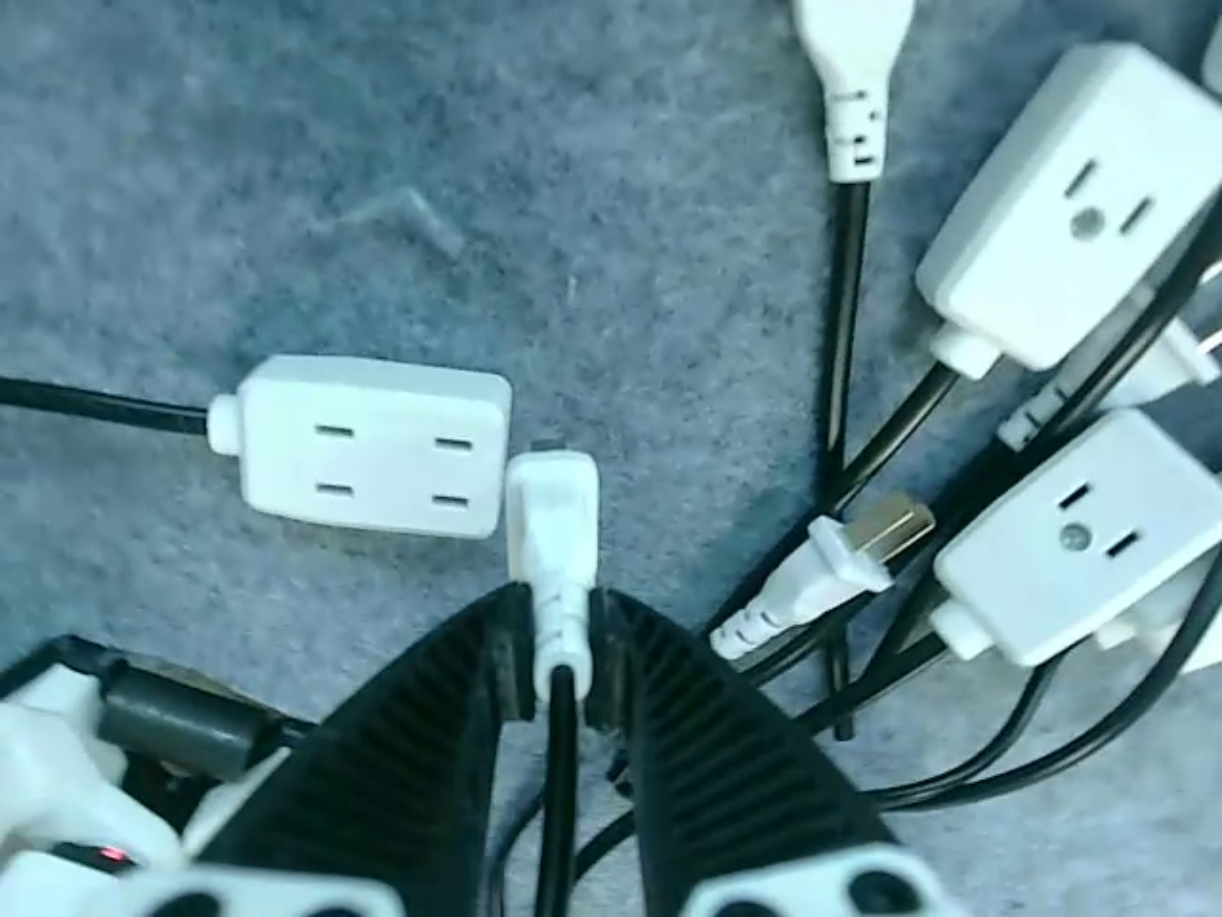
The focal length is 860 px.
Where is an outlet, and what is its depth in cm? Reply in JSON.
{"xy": [363, 442], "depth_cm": 15.9}
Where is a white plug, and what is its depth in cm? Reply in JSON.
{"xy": [556, 512], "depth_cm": 13.5}
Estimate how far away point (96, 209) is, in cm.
15.8
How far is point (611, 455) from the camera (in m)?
0.180
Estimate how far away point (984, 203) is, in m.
0.150
